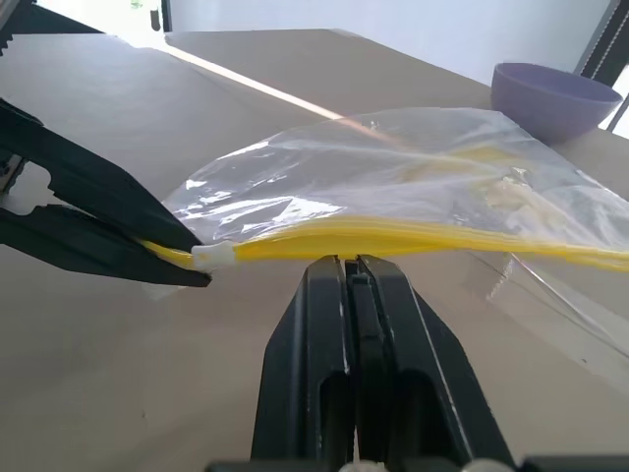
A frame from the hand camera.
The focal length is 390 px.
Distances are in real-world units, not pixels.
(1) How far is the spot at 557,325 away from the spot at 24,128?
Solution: approximately 24.8 cm
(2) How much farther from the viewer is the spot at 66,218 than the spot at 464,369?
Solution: approximately 5.9 cm
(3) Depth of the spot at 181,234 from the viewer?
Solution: approximately 13.0 cm
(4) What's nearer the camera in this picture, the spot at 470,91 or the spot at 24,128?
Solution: the spot at 24,128
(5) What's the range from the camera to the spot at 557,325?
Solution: approximately 20.3 cm
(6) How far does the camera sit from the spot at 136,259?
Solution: approximately 12.4 cm
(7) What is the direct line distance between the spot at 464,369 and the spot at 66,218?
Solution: approximately 12.0 cm
